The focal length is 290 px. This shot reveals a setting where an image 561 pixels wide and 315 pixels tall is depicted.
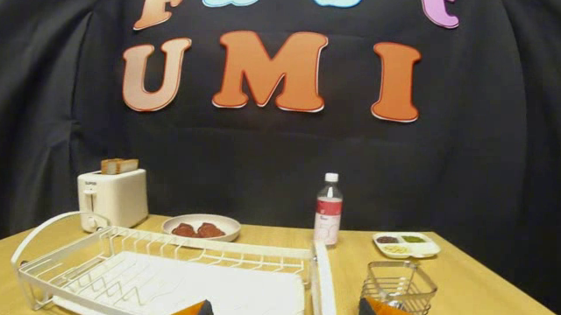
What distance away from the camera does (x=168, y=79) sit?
915 millimetres

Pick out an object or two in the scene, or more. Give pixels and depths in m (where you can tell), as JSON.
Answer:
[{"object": "white toaster", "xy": [111, 196], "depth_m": 0.577}, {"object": "bottle", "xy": [327, 209], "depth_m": 0.624}, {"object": "white dish rack", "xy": [172, 283], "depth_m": 0.377}, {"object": "wooden table", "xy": [486, 299], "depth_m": 0.326}, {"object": "small white dish", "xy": [406, 245], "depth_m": 0.605}, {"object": "small wire basket", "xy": [401, 288]}]

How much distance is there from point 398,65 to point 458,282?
0.75 metres

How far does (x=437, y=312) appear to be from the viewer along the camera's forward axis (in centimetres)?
31.1

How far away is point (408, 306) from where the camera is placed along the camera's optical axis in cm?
26.0

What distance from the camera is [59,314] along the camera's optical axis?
238mm

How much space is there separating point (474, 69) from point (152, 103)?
1.14 m

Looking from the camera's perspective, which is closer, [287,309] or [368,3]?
[287,309]

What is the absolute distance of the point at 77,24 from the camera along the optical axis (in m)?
0.88

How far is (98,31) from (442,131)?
140.6 cm

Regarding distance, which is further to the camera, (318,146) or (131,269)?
(318,146)

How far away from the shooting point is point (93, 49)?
934 mm

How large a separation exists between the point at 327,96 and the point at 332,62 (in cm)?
13.4

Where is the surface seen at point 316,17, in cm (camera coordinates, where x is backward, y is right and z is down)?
(-86.4, 11.6, -54.8)

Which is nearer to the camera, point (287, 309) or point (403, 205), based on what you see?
point (287, 309)

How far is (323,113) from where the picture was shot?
86.4cm

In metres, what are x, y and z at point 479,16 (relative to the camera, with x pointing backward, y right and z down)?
(-0.772, 0.754, -0.662)

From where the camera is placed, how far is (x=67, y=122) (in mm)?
893
